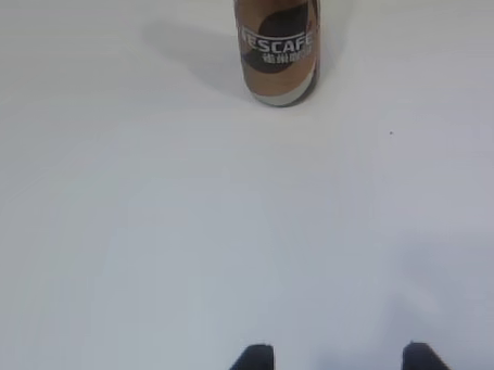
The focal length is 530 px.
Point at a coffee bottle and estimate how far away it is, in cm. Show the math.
Pixel: (277, 28)
Opposite edges: (241, 52), (318, 52)
Apparent size = 318 − 241 = 77 px
True size ≈ 5.3 cm
Depth = focal length × true size ÷ apparent size = 530 × 5.3 ÷ 77 = 36.5 cm
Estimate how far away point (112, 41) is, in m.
0.432
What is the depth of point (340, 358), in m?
0.321
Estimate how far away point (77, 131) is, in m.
0.391
